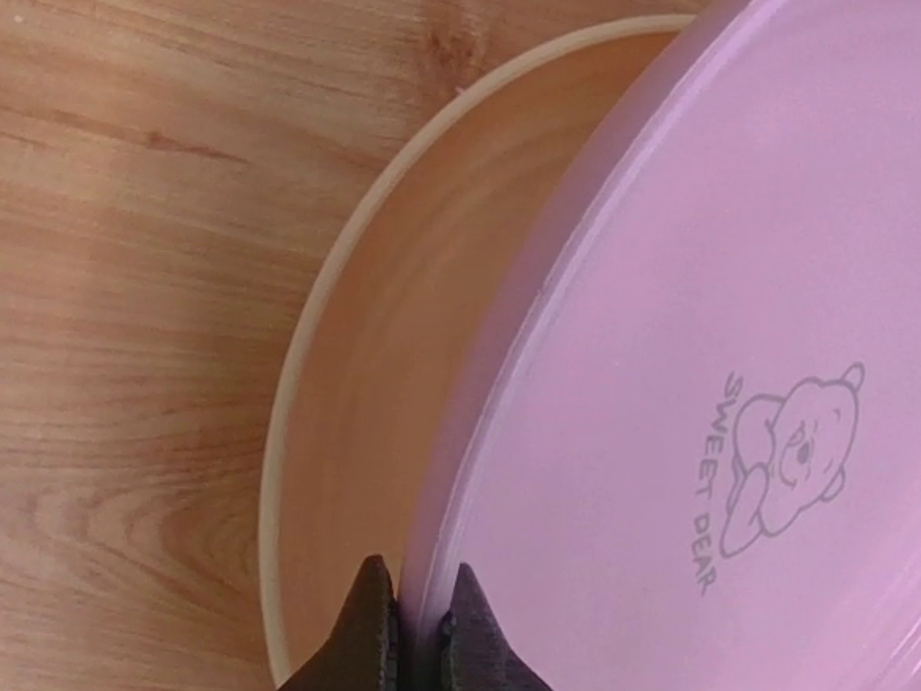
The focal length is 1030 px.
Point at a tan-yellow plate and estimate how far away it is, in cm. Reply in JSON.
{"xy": [438, 224], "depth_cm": 21.9}
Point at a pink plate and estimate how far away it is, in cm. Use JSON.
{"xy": [824, 381], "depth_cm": 18.1}
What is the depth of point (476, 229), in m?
0.223
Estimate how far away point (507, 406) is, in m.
0.120
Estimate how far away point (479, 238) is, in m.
0.223
